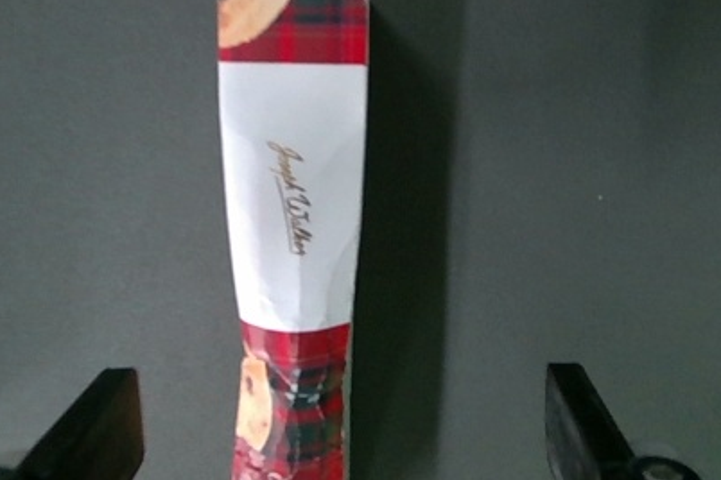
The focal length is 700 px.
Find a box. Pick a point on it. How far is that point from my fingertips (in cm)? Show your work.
Where the fingertips would meet: pixel (337, 368), depth ≈ 16.3 cm
Box: pixel (293, 298), depth ≈ 18.9 cm
Ahead = object depth - fingertip depth = 18.9 - 16.3 = 2.6 cm
Right of the fingertips ≈ -1.4 cm
Down from the fingertips ≈ -1.1 cm
Straight-line distance = √(ahead² + right² + down²) = √(2.6² + (-1.4)² + (-1.1)²) = 3.2 cm
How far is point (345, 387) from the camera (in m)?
0.204
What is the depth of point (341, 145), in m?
0.188
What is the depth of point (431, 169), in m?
0.268
